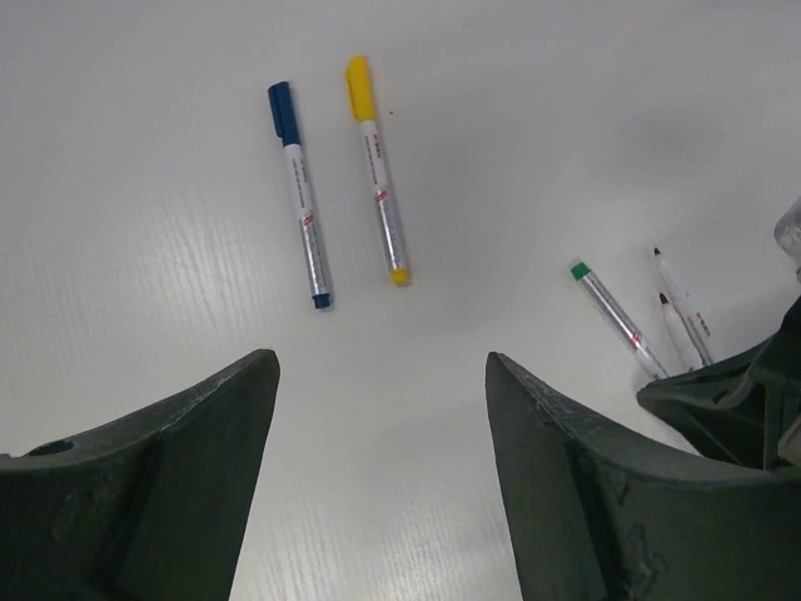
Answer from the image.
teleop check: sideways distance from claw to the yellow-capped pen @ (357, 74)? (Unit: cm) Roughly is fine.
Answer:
left: 3
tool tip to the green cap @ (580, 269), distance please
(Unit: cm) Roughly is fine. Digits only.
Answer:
18
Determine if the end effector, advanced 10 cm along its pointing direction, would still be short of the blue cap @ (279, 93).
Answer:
yes
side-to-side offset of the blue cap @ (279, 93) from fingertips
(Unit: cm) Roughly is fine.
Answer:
left: 8
